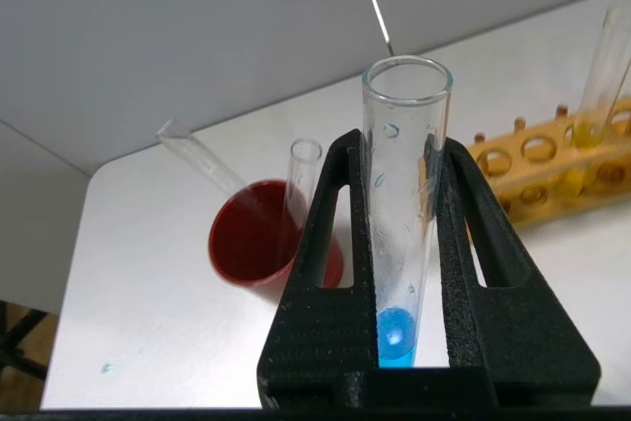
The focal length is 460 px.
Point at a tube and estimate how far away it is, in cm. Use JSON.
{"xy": [627, 13], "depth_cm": 21.2}
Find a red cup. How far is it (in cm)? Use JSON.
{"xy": [249, 260], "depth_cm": 36.3}
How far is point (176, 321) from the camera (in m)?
0.414
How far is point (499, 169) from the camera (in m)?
0.301
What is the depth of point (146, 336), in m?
0.414
